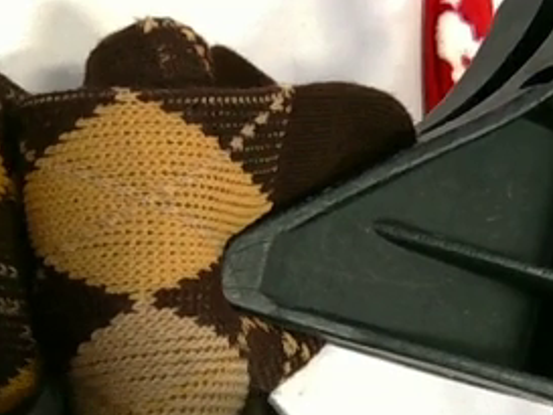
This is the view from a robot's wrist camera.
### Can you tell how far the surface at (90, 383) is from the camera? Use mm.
Roughly 129 mm from the viewpoint.

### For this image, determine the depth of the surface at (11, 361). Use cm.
I'd estimate 12 cm.

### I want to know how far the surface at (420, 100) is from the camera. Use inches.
About 15 in from the camera.

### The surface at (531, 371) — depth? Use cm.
Approximately 17 cm.

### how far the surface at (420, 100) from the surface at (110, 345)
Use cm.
I'd say 27 cm.

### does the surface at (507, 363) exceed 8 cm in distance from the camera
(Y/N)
Y.

